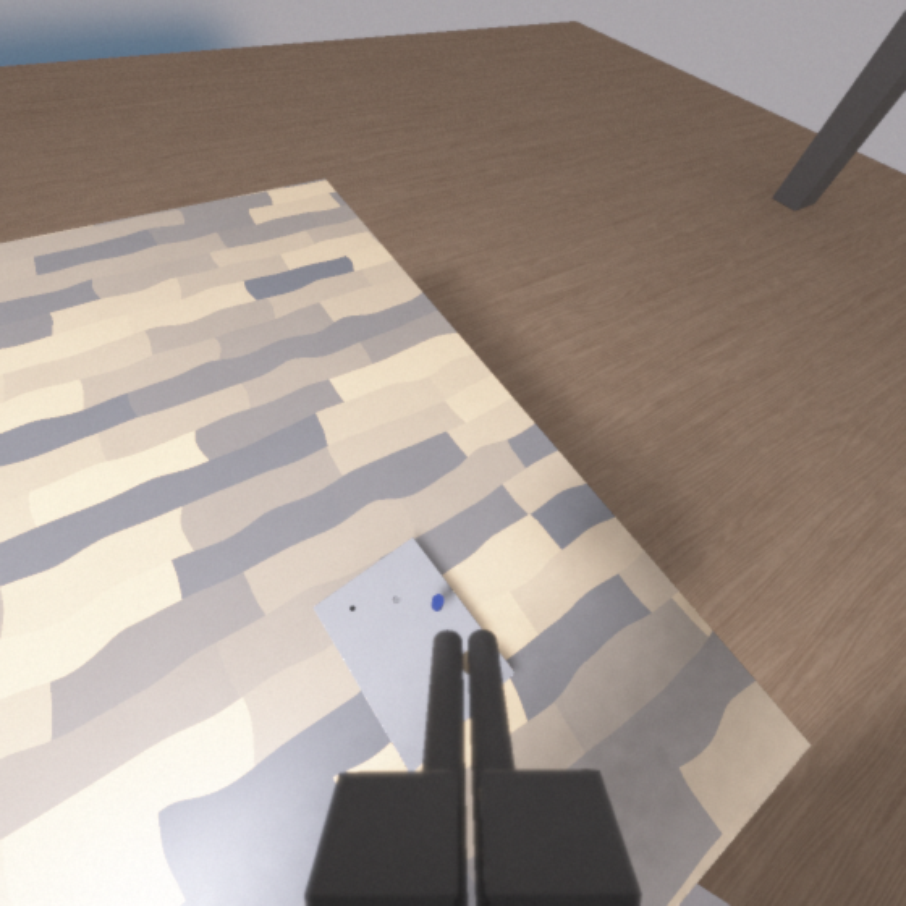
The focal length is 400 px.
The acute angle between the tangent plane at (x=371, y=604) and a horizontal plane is 0°.
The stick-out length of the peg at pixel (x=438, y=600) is 19 mm.
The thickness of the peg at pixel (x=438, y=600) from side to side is 10 mm.
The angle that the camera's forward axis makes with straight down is 32°.
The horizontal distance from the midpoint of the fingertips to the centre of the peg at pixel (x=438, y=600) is 61 mm.
